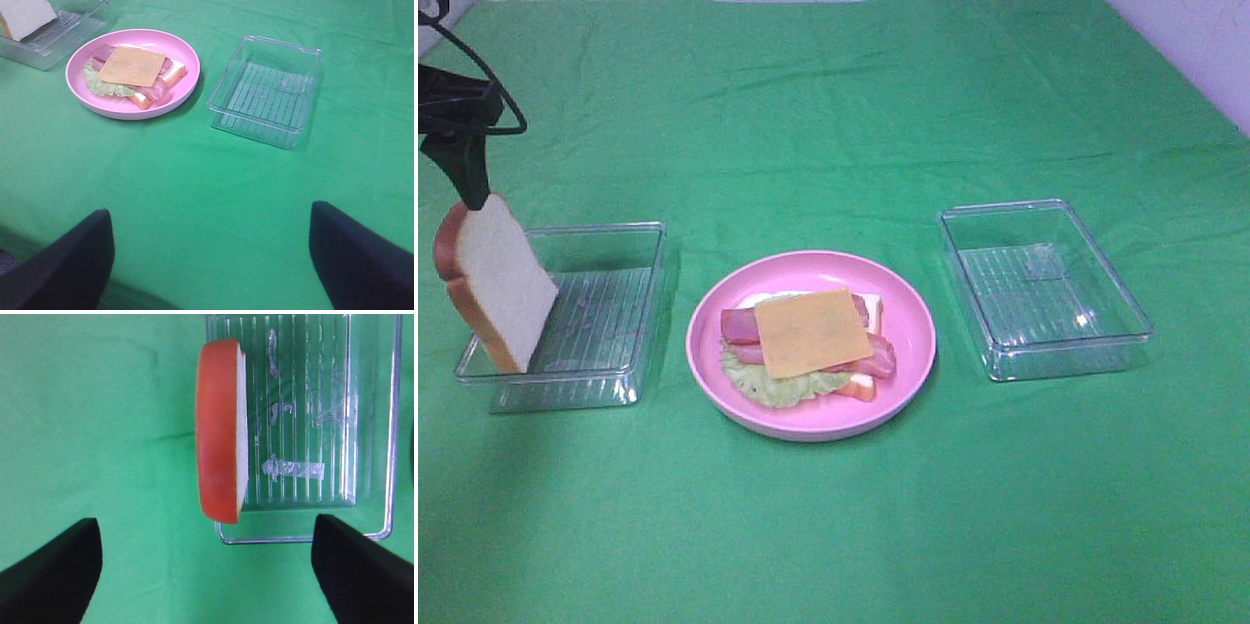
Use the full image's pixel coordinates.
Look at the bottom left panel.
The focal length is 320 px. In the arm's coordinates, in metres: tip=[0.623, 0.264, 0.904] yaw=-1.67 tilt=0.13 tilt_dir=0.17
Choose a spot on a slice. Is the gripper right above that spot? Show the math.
Slice: pixel (222, 430)
Going straight down, the gripper lands at: (207, 501)
Offset right in the picture ≈ 0.006 m
Offset up in the picture ≈ 0.036 m
Picture right, in the arm's axes = (cos(yaw), sin(yaw)) = (cos(-1.67), sin(-1.67)) = (-0.099, -0.995)
Picture up, in the arm's axes = (-sin(yaw), cos(yaw)) = (0.995, -0.099)
Move = offset right × picture right + offset up × picture up = 0.006 × (-0.099, -0.995) + 0.036 × (0.995, -0.099) = (0.035, -0.010) m
New position = tip + move = (0.623, 0.264) + (0.035, -0.010) = (0.658, 0.254) m
Distance to move = √(0.035² + (-0.010)²) = 0.036 m
Lined up (within 0.02 m)? 0.036 ≥ 0.02, so no
